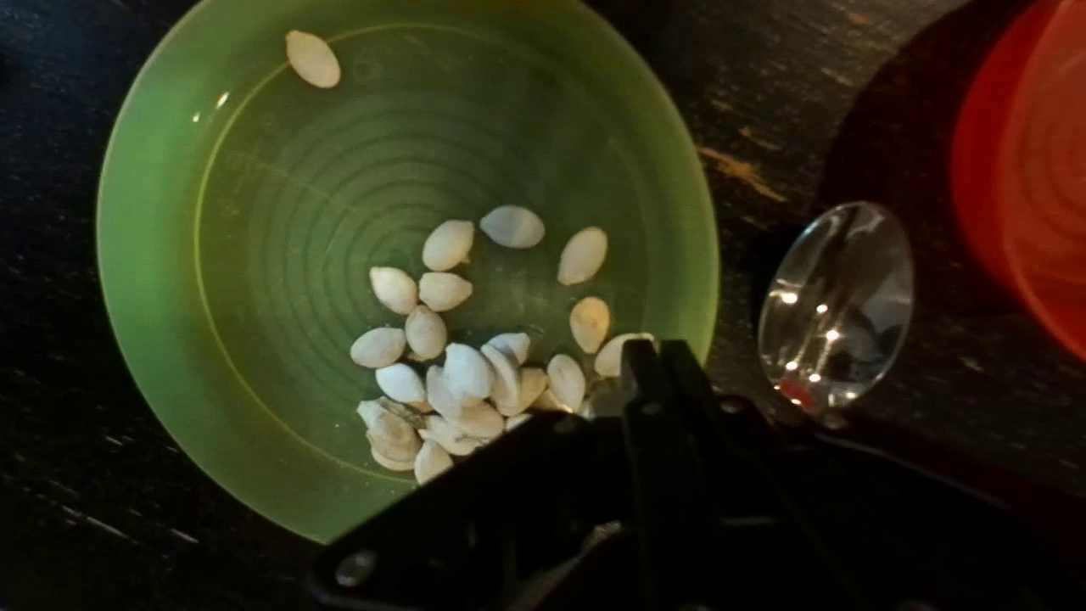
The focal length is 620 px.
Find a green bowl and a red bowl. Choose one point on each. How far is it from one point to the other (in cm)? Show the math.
Green bowl: pixel (153, 255), depth ~ 19.6 cm
Red bowl: pixel (1044, 170), depth ~ 17.7 cm
Difference in the image plane ~ 26.6 cm
Depth difference = 19.6 - 17.7 = 1.9 cm
Total distance = sqrt(difference in the image plane**2 + depth difference**2) = sqrt(26.6**2 + 1.9**2) = 26.7 cm
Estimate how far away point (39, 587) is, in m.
0.247
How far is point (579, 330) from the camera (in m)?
0.198
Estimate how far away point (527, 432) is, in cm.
11.9
